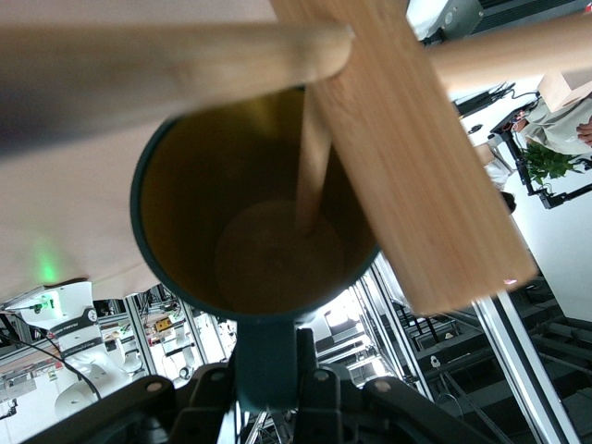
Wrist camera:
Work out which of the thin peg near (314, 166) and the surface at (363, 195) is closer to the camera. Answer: the surface at (363, 195)
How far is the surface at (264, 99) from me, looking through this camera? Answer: 12.4 cm
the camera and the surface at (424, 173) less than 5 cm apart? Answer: nope
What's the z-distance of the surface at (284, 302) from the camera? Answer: 16.8 cm
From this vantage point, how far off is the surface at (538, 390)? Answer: 46.5 cm
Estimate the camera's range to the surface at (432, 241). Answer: 6.1 cm
